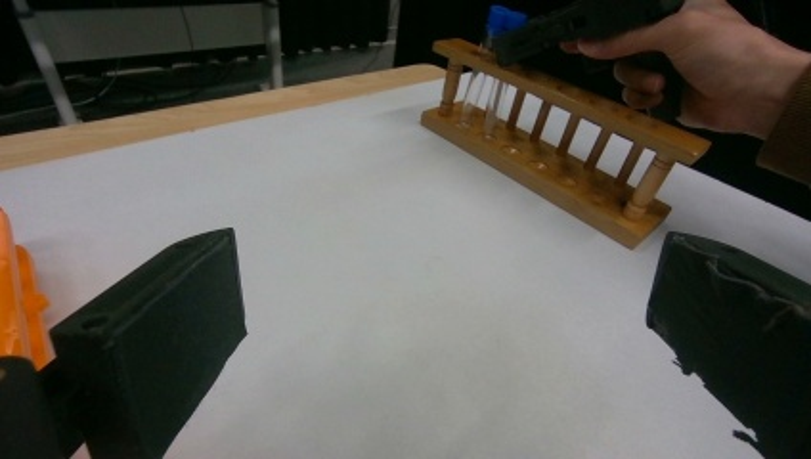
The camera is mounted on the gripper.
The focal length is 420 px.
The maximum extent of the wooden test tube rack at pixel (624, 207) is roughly 214 millimeters.
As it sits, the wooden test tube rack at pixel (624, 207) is 86 millimeters tall.
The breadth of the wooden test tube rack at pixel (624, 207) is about 87 millimeters.
